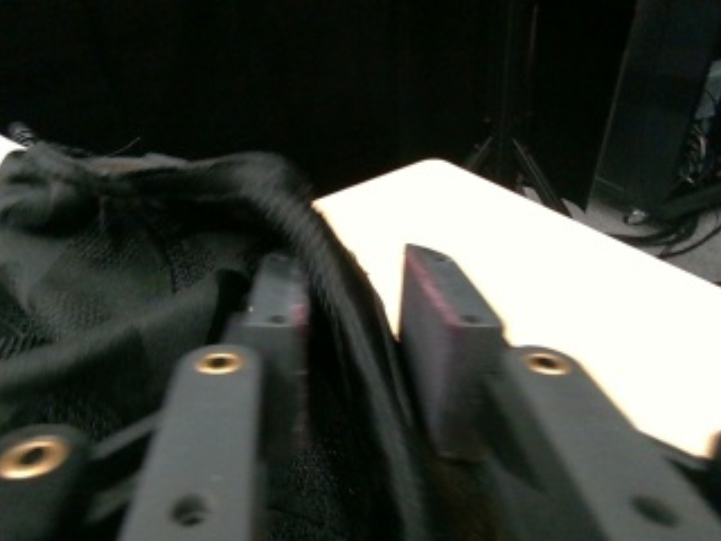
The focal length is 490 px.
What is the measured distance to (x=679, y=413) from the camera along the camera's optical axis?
13.75 inches

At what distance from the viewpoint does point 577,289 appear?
0.460 metres

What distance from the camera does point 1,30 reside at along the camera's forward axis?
876 millimetres

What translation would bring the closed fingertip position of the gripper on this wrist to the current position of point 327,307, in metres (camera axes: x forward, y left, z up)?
(-0.021, 0.004, -0.001)

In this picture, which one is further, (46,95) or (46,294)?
(46,95)

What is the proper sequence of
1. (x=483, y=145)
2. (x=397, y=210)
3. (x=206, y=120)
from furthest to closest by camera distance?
1. (x=483, y=145)
2. (x=206, y=120)
3. (x=397, y=210)

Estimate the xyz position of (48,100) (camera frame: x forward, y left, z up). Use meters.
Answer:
(0.967, 0.656, 0.359)

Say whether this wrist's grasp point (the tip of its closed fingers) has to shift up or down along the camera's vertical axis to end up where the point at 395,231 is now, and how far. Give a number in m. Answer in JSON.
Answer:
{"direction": "up", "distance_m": 0.052}

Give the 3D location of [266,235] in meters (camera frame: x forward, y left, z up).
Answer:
(0.107, 0.021, 0.008)

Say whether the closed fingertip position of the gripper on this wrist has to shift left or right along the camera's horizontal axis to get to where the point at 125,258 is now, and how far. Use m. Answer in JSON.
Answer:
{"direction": "left", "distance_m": 0.050}

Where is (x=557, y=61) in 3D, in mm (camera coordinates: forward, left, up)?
(1512, -583, 622)

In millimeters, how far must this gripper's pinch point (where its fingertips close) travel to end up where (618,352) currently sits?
352

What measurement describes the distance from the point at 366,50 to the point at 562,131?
72.7 cm

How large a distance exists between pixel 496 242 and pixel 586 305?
0.121 meters

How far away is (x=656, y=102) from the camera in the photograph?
1488mm

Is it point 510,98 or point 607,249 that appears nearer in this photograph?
point 607,249

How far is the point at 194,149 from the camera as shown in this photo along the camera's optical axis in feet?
3.848

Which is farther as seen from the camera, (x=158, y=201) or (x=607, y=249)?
(x=607, y=249)

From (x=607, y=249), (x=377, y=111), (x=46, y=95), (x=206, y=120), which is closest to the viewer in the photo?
(x=607, y=249)

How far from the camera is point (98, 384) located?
3.54 inches

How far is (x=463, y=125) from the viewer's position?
5.166ft

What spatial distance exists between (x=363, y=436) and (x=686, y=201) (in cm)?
180.6

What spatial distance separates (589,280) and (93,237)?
1.485 feet

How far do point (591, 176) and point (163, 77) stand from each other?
140.1 cm

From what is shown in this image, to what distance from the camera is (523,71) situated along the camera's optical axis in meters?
1.445

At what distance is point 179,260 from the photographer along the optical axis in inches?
4.16

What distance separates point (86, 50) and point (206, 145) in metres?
0.323
